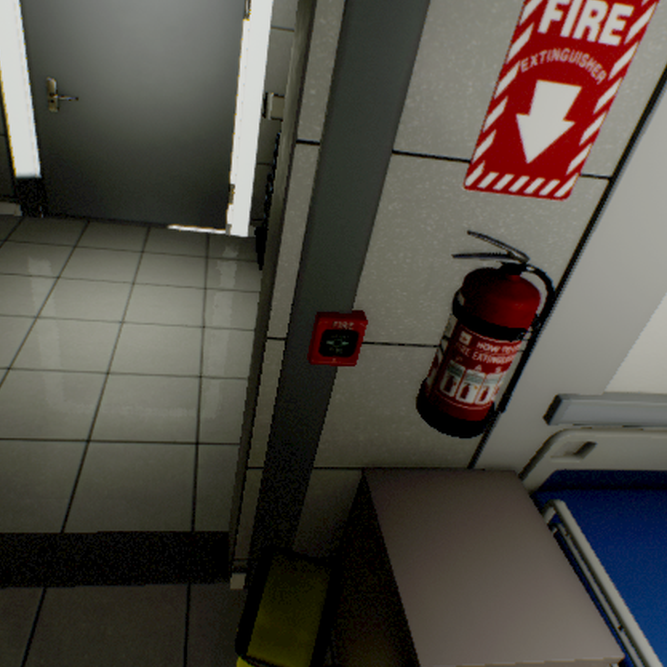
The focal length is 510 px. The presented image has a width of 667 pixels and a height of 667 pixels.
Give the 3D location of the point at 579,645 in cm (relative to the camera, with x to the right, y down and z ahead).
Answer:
(57, 73, 127)

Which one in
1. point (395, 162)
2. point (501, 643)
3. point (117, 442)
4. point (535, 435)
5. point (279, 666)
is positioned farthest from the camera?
point (117, 442)

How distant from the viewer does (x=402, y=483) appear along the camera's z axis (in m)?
1.57

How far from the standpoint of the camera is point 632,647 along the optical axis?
4.57 feet

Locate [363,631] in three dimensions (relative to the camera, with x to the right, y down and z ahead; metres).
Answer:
(0.08, 0.86, 1.50)

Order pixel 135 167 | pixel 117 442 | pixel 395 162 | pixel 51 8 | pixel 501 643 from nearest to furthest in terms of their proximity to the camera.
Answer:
pixel 395 162 → pixel 501 643 → pixel 117 442 → pixel 51 8 → pixel 135 167

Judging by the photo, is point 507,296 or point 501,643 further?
point 501,643

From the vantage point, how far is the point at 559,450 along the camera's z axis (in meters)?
1.73

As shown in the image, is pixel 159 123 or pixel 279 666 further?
pixel 159 123

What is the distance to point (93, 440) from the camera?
2304 millimetres

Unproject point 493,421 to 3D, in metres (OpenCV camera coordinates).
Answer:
(0.48, 0.27, 1.61)

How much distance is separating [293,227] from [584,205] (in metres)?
0.68

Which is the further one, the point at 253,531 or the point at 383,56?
the point at 253,531

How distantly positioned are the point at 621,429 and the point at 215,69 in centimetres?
350

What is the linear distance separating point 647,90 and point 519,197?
1.01 feet

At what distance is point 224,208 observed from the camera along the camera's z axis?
4324 mm

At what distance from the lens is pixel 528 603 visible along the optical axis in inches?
52.4

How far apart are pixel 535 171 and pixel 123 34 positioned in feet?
11.4

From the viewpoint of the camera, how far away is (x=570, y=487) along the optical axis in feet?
5.97

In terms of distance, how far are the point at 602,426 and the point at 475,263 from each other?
32.5 inches

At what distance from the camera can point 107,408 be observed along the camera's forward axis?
249cm

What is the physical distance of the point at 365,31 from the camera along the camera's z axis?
3.04 ft

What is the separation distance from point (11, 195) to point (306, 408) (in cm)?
381
